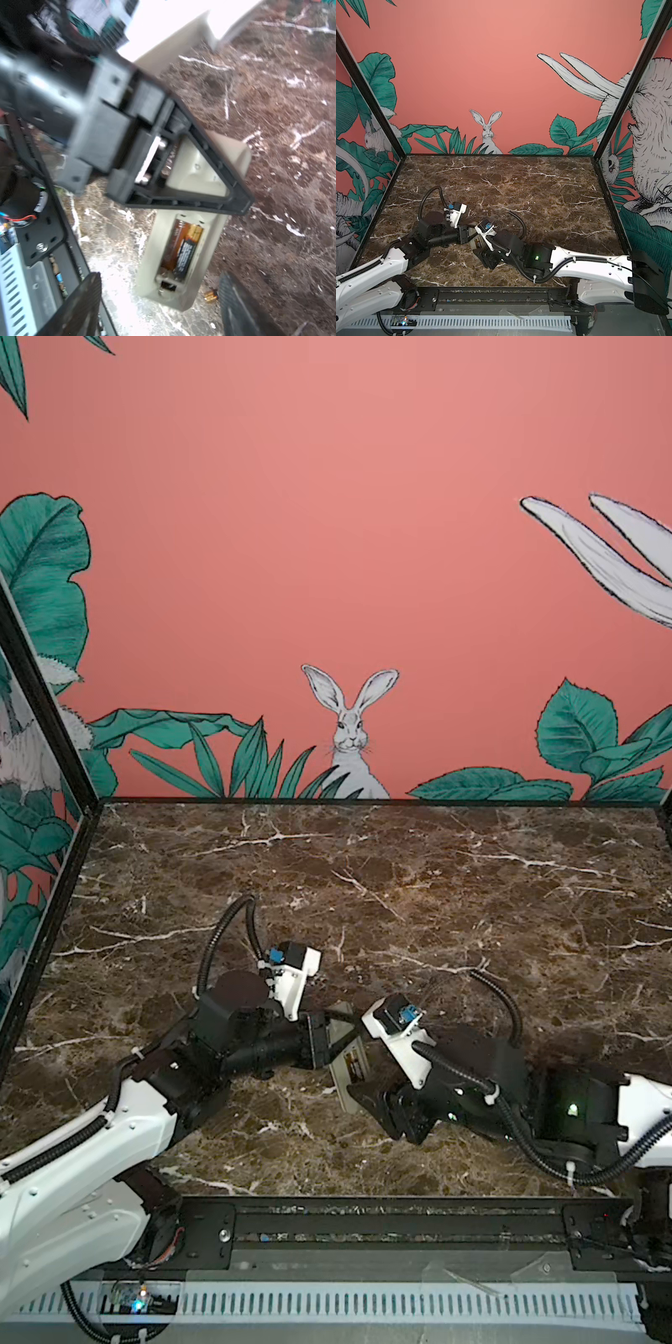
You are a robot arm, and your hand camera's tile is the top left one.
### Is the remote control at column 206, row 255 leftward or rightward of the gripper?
right

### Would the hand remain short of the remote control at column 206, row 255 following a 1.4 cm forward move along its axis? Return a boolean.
true

